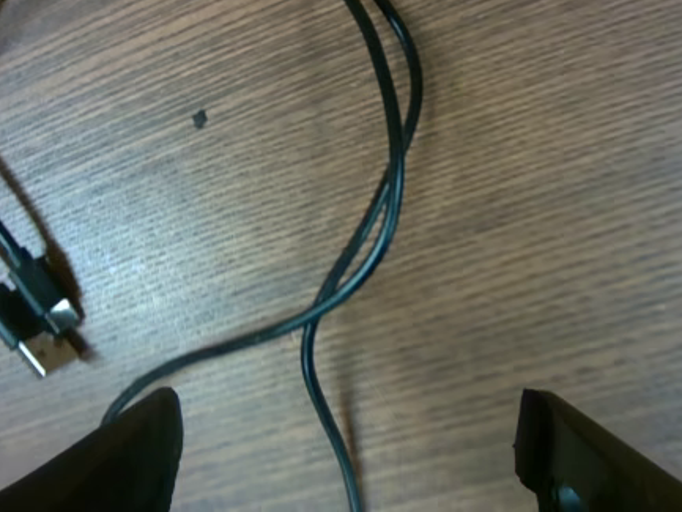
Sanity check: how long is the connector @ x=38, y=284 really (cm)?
2.4 centimeters
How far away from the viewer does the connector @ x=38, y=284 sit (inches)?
6.1 inches
